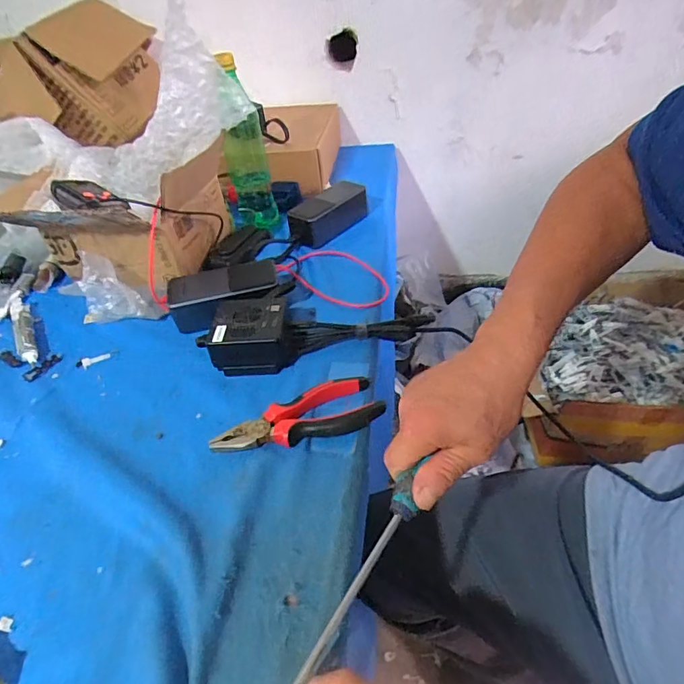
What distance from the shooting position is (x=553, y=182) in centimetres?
101.1

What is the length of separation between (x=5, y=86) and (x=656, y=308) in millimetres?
1307

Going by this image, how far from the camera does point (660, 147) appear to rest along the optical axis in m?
0.323

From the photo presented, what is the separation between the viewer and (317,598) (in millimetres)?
324

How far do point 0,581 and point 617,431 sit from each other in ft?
3.202

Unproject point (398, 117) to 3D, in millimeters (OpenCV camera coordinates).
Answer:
(113, -449, 920)

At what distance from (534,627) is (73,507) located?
415 mm

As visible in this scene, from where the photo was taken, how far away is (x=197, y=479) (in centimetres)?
40.1

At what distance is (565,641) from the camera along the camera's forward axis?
39.2 centimetres

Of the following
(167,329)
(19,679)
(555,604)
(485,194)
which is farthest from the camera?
(485,194)

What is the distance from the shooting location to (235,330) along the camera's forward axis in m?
0.473

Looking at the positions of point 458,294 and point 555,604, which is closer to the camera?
point 555,604

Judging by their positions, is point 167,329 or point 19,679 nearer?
point 19,679

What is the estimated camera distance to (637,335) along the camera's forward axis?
0.968m

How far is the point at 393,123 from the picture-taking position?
36.42 inches

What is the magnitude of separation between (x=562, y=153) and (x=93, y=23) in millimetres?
925

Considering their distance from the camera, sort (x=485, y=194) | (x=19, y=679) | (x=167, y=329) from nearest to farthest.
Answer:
1. (x=19, y=679)
2. (x=167, y=329)
3. (x=485, y=194)

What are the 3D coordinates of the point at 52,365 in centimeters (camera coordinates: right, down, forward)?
(-33.4, 2.7, 53.1)

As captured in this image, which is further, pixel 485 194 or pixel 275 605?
pixel 485 194

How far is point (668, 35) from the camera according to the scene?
0.797m

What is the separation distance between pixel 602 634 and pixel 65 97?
93.0 cm

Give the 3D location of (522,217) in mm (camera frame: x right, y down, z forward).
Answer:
(423, -292, 1079)

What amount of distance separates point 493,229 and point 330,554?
94.5cm
